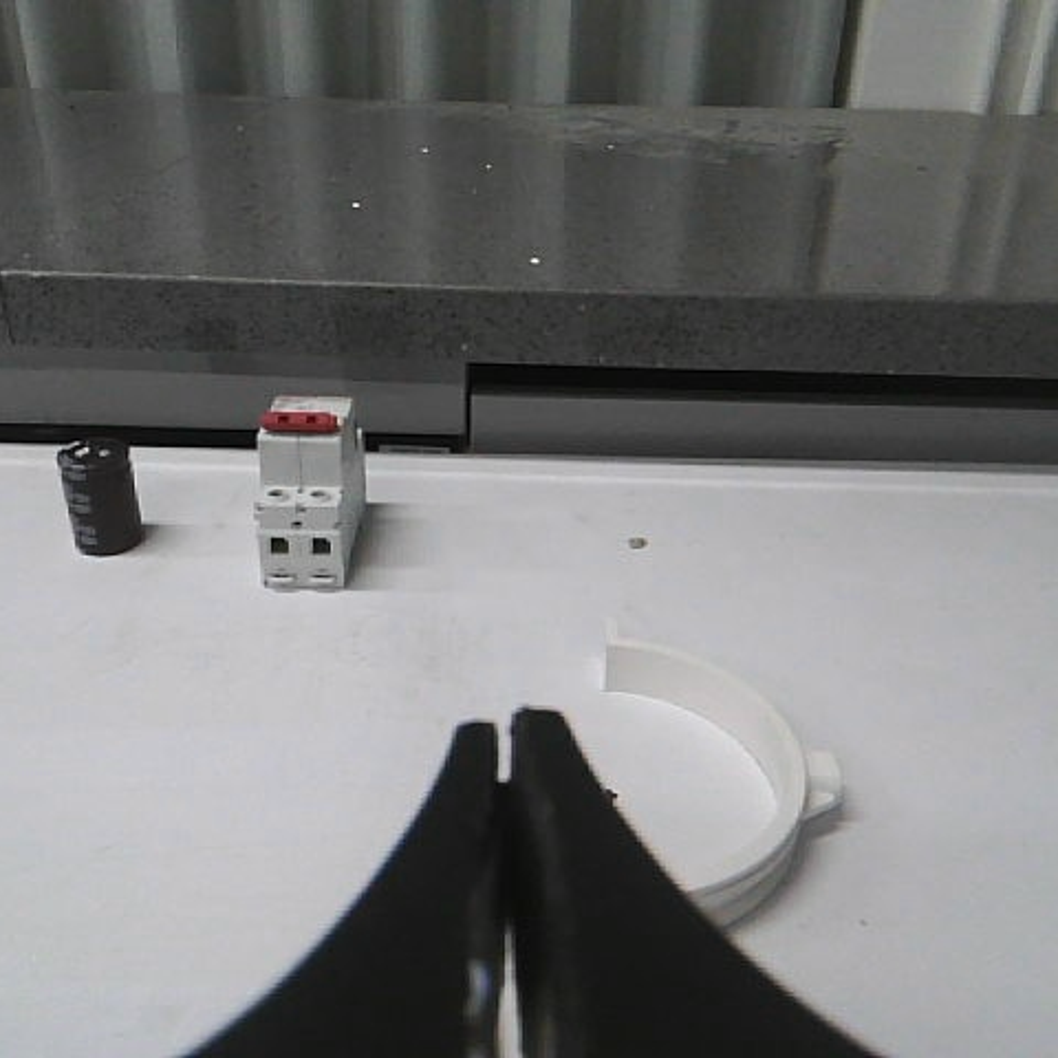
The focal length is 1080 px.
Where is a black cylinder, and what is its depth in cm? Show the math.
Location: (98, 499)
Edges: (89, 440), (112, 557)
Span in the image = sqrt((112 - 89)**2 + (557 - 440)**2) = 119 px
Actual span ~ 5.3 cm
Depth = focal length * actual span / span in the image = 1080 * 5.3 / 119 = 48.1 cm
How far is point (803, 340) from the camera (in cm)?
54.0
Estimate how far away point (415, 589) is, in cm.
47.1
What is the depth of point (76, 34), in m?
1.048
